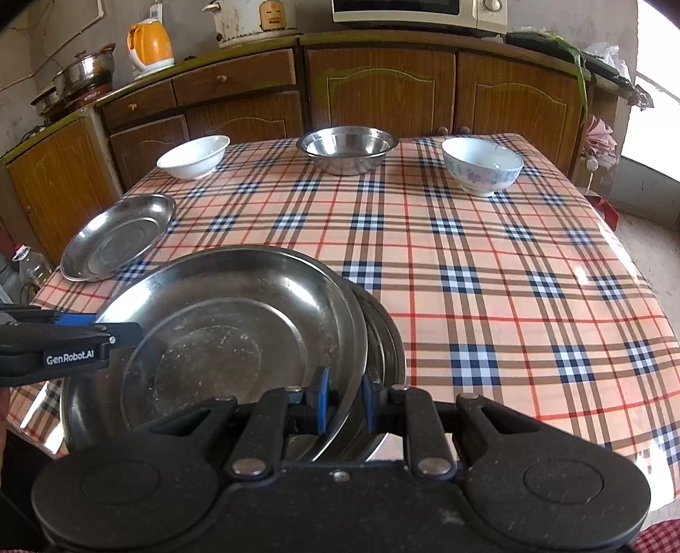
Input: I'd like the distance from the camera to the point at 204,371. Give it in millimeters. A rough figure will do. Leave out the unit.
Output: 185
Input: Give the depth of the point at 144,134 relative to the camera. Give it in millimeters. A rough figure will do. Leave out the unit.
Output: 793
Input: Compute the depth of the point at 497,238 in camera coordinates. Give it in millimeters. A rough figure will do. Leave out the unit.
Output: 350
Input: Estimate the camera's range to the point at 158,102. Give it in millimeters. A rough figure will do. Leave out the unit.
Output: 707
Input: distance camera the point at 282,397
Give it in millimeters. A rough figure will do. Leave out the unit.
Output: 89
Input: Please tell me the depth of the point at 321,74 as seen from the camera. Give it in millimeters. A rough figure will do. Leave out the unit.
Output: 645
Input: Please report the distance between the lens and the point at 551,308. Give it in millimeters. A rough figure will do. Leave out the unit.
Output: 267
Input: Determine the distance from the point at 144,134 to the point at 321,74. Give it in millimeters. A rough figure will do. Leave out the unit.
Output: 614
